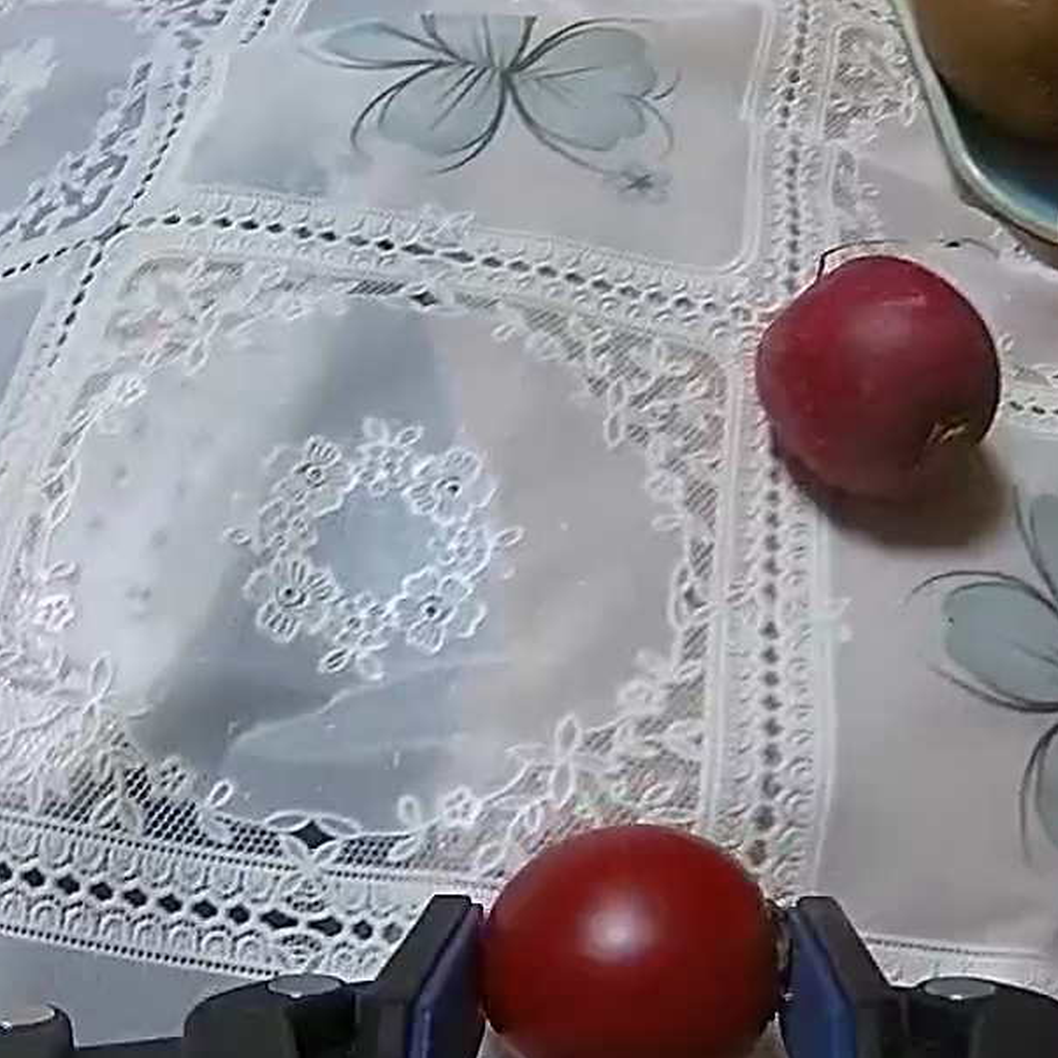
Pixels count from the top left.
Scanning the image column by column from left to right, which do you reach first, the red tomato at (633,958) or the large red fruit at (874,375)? the red tomato
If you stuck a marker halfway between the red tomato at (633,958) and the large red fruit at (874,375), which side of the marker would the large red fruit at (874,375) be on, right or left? right
